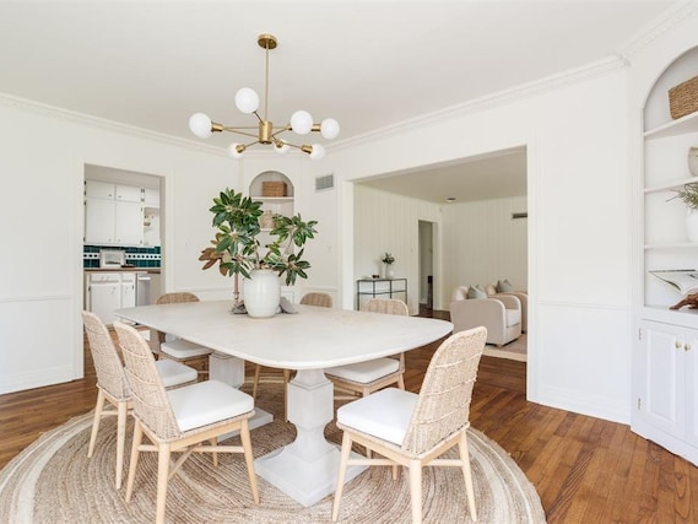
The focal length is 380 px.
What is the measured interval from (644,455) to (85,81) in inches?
175

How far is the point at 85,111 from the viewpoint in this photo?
3372mm

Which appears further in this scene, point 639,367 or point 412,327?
point 639,367

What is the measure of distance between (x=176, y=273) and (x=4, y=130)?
74.2 inches

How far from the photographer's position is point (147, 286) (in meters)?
6.45

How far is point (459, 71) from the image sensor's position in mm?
2734

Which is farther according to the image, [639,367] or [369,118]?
[369,118]

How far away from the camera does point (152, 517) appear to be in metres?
1.57

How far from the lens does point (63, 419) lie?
2.56 metres

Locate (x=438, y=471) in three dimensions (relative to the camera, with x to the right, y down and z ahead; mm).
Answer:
(466, 1094, 1975)

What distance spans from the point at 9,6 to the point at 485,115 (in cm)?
321

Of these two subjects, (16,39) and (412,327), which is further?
(16,39)

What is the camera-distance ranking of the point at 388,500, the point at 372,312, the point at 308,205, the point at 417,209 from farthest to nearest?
the point at 417,209, the point at 308,205, the point at 372,312, the point at 388,500

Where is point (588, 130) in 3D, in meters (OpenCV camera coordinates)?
(1.70, -0.93, 2.71)

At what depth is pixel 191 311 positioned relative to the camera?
96.5 inches

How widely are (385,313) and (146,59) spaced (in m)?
2.35

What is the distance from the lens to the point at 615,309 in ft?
8.55

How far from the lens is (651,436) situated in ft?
7.53

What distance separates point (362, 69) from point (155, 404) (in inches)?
95.7

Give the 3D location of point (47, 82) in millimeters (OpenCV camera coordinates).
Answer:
(-2305, -1367, 2835)

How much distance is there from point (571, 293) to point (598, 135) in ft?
3.71

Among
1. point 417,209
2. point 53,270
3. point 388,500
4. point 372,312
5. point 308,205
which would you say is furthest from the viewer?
point 417,209

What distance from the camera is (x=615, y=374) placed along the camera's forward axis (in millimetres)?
2603
